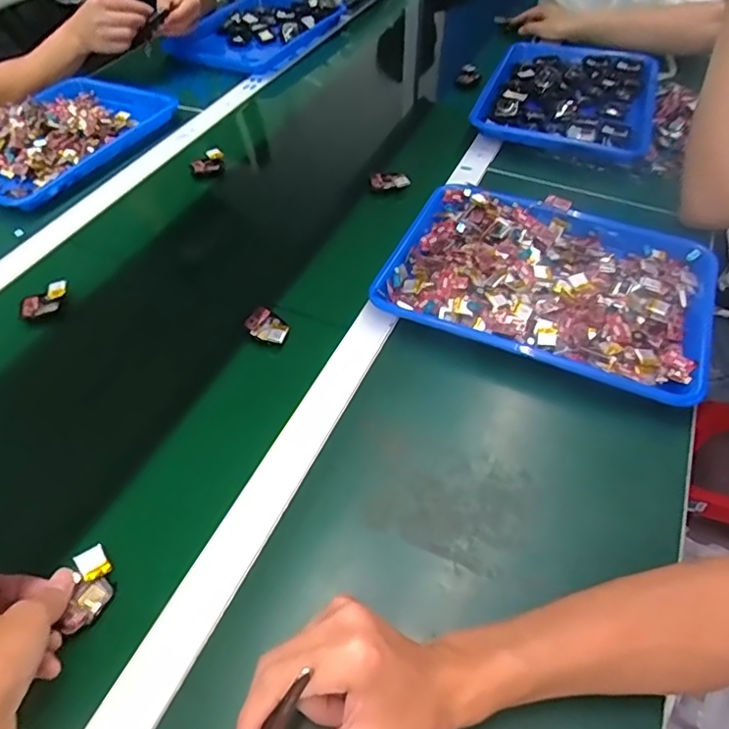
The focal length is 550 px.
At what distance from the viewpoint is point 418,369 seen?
542mm

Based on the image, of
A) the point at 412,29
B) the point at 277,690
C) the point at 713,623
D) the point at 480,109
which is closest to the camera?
the point at 277,690

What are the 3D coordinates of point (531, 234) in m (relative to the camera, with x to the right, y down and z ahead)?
(0.191, -0.149, 0.624)

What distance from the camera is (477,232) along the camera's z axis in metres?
0.64

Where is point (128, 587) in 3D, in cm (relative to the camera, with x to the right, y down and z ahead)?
(-25.0, 23.6, 57.8)

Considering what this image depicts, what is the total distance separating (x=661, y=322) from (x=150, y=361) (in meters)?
0.54

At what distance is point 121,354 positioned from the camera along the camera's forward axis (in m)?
0.59

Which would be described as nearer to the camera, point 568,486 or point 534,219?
point 568,486

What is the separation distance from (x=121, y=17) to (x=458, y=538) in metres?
0.92

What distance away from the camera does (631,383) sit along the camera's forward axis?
1.630 ft

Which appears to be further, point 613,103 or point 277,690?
point 613,103

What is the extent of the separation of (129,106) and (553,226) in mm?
699

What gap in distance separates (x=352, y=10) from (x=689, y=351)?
3.184ft

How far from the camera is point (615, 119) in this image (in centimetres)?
81.6

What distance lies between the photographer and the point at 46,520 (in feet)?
1.89

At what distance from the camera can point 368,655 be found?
29.4 centimetres

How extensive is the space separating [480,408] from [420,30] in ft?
4.62

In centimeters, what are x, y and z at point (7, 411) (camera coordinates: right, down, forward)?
(-37.8, 4.9, 57.6)

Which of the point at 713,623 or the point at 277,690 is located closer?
the point at 277,690

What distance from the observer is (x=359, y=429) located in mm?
503

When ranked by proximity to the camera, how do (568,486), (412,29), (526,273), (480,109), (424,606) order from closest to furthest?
(424,606), (568,486), (526,273), (480,109), (412,29)

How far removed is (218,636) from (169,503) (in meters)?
0.25

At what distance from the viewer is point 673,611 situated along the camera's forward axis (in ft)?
1.11
